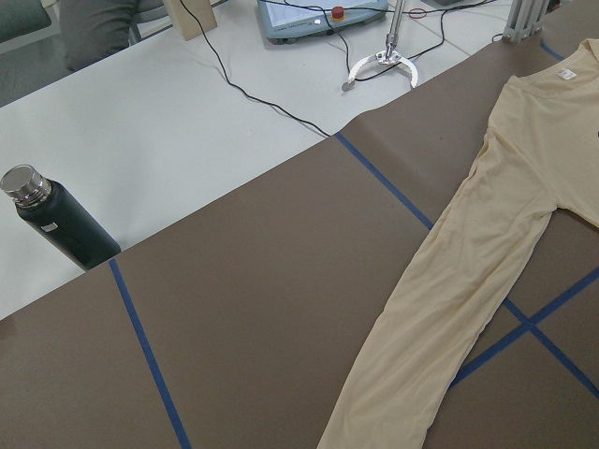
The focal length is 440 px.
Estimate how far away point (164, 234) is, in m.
0.654
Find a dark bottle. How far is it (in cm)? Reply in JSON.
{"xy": [61, 220], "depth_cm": 62.8}
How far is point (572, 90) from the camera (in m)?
0.694
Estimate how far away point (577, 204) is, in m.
0.577
